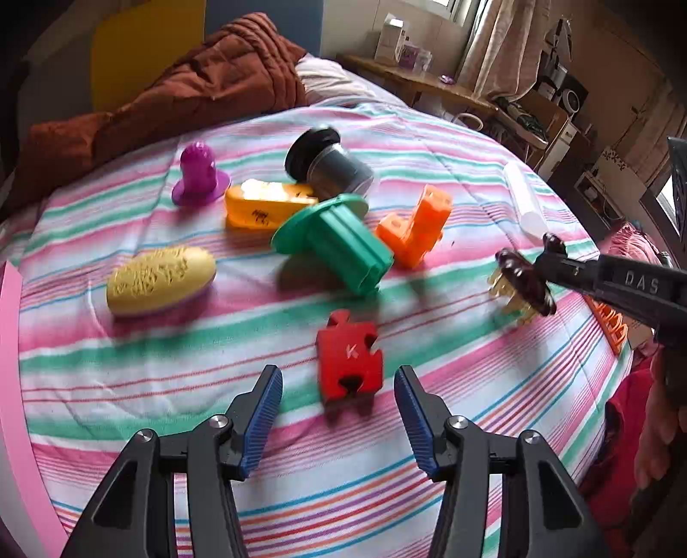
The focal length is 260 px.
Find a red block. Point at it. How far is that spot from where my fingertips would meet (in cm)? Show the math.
Where the fingertips would meet: at (337, 368), depth ≈ 13.1 cm
Red block: at (349, 371), depth ≈ 12.4 cm
Ahead = object depth - fingertip depth = 12.4 - 13.1 = -0.7 cm
Right of the fingertips ≈ 0.6 cm
Down from the fingertips ≈ -0.1 cm
Total distance = √(ahead² + right² + down²) = √((-0.7)² + 0.6² + (-0.1)²) = 0.9 cm
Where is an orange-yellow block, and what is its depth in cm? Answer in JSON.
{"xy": [411, 237], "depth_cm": 16.7}
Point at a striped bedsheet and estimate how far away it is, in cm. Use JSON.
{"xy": [339, 487], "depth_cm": 10.4}
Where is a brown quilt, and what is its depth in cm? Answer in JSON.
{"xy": [182, 97], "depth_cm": 20.9}
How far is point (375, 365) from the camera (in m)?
0.127
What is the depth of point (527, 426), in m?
0.130
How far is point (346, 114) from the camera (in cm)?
32.1
